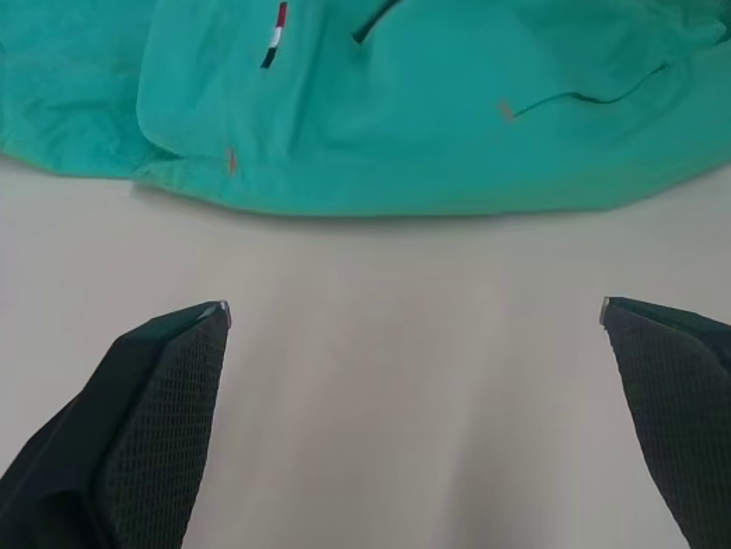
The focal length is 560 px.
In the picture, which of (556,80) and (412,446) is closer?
(412,446)

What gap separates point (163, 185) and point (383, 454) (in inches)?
4.94

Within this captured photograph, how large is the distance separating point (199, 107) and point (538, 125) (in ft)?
0.423

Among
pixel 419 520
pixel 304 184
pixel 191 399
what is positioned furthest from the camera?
pixel 304 184

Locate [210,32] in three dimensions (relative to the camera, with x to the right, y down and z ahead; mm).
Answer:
(-61, -96, 219)

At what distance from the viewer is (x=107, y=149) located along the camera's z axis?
0.702ft

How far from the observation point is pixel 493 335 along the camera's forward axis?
186 millimetres

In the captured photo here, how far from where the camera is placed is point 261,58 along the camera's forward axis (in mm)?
217

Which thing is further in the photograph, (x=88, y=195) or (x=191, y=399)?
(x=88, y=195)

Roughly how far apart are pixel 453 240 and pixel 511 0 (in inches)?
4.22

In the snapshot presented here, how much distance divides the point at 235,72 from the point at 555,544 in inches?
7.62

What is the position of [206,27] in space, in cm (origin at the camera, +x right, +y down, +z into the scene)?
(-6.3, -9.8, 21.9)

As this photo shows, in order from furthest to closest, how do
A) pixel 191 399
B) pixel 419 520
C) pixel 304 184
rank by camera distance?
pixel 304 184 > pixel 419 520 > pixel 191 399

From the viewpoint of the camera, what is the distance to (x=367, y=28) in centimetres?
23.2

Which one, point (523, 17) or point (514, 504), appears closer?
point (514, 504)

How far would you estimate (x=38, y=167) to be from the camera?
209 mm

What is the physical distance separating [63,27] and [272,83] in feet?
0.332

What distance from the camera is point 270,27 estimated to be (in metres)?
0.222

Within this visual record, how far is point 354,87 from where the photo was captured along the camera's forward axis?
224 mm

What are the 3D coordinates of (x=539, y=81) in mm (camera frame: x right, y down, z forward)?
(70, -77, 220)

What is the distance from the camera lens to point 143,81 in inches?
8.27

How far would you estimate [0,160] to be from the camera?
21.2cm

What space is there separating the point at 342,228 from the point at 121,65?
12.2 centimetres
